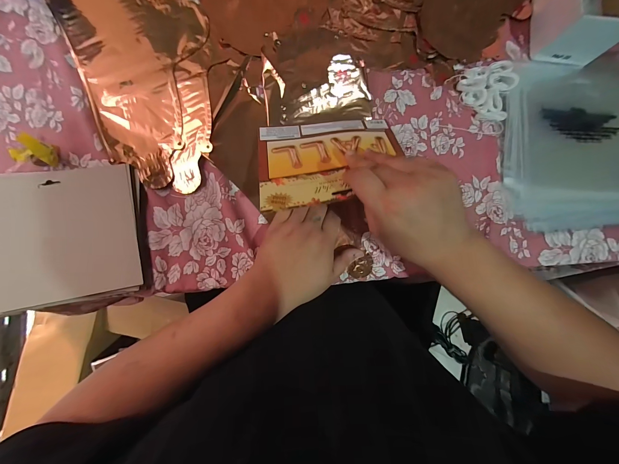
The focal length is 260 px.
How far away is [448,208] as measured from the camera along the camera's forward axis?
0.809 feet

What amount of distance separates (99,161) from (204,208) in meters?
0.161

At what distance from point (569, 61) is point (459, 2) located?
0.198 meters

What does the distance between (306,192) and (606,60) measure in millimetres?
545

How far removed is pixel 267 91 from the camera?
38.3 centimetres

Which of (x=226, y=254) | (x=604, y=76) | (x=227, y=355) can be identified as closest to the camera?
(x=227, y=355)

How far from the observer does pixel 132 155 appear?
0.364 metres

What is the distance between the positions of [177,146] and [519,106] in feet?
1.670

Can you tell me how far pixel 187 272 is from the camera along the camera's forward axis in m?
0.362

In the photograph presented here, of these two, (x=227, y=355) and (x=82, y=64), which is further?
(x=82, y=64)

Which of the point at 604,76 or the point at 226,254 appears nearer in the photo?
the point at 226,254

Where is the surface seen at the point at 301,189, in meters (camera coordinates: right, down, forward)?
(-0.009, -0.050, 0.308)

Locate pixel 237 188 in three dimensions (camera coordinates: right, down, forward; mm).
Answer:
(-103, -62, 376)

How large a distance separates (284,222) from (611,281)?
30.74 inches

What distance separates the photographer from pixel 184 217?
0.369 m

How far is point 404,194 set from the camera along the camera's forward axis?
0.784 feet

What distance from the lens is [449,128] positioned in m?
0.403

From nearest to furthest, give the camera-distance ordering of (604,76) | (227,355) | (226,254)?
(227,355) < (226,254) < (604,76)

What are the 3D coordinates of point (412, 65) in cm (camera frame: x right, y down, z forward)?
(15.9, -25.8, 40.4)

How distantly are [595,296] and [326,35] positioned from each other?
854mm

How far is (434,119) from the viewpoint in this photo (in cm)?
40.2

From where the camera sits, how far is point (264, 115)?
38.5 cm
